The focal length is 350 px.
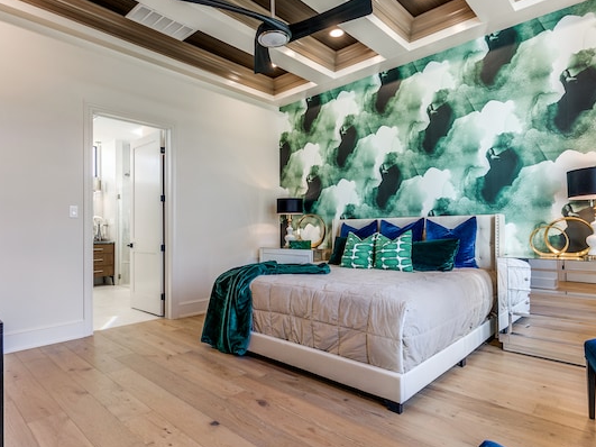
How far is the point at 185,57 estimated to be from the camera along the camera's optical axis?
14.1ft

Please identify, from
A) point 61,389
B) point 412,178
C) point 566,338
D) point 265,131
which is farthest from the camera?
point 265,131

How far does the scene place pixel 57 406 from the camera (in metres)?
2.18

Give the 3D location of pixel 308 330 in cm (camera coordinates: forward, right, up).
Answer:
(258, 7, -79)

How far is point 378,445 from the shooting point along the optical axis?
1.79 m

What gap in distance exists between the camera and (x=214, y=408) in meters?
2.16

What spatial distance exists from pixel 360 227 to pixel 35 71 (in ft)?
12.6

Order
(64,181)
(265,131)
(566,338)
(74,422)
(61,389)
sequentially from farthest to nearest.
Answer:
(265,131), (64,181), (566,338), (61,389), (74,422)

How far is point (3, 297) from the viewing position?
3114mm

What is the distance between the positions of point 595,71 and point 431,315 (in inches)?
110

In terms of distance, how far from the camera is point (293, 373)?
270 centimetres

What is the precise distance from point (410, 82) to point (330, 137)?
131 cm

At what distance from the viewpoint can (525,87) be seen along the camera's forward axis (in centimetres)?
355

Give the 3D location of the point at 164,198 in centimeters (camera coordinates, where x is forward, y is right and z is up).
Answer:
(445, -171, 32)

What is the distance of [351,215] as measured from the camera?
4909mm

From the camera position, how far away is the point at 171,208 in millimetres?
4376

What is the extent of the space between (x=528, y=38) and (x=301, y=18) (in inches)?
90.5

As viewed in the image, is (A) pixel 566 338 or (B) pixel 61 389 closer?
(B) pixel 61 389

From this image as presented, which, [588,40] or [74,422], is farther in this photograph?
[588,40]

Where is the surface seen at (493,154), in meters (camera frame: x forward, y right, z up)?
(3.74, 2.06, 0.73)

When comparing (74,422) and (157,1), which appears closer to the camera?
(74,422)

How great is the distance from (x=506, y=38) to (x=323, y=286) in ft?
10.7

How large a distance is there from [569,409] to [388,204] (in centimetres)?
280
